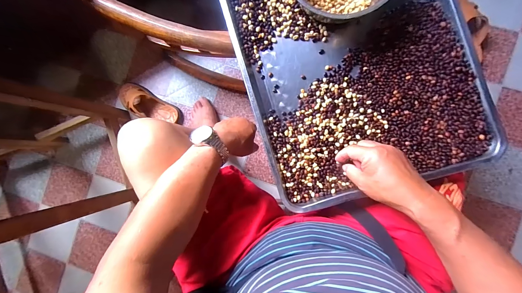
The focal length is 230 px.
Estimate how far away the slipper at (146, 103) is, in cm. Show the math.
Edges: (119, 88), (181, 123)
Physical span across the view ≈ 26.8 cm
Span in pixels = √((181 − 119)² + (123 − 88)²) = 71 px
Depth = focal length × physical span / span in pixels = 230 × 26.8 / 71 = 86.8 cm
